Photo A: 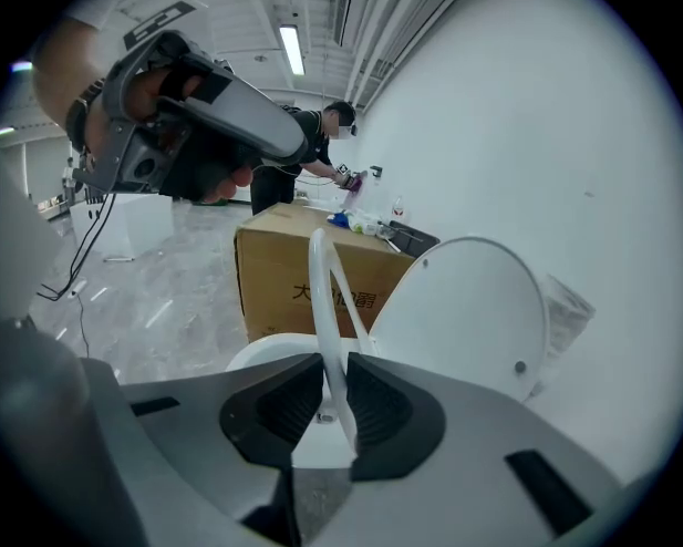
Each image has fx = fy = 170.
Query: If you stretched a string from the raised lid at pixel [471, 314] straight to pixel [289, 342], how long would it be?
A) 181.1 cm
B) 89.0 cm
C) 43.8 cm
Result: C)
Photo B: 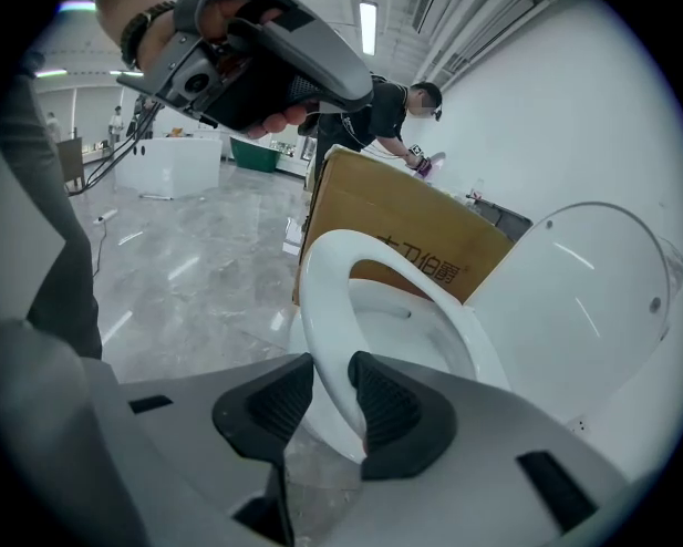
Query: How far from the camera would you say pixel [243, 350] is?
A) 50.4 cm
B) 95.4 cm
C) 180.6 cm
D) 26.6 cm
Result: A)
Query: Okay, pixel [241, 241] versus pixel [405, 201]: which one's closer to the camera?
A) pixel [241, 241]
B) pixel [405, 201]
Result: B)
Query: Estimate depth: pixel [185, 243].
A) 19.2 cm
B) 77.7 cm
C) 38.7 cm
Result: B)
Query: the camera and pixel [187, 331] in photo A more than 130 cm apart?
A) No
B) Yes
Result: A)
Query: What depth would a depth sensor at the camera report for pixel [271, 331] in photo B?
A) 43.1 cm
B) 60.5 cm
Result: B)
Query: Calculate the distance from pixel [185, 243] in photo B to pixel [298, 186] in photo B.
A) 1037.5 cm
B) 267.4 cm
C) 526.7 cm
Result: B)
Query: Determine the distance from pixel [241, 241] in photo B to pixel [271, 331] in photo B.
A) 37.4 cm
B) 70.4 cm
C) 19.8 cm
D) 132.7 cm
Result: B)
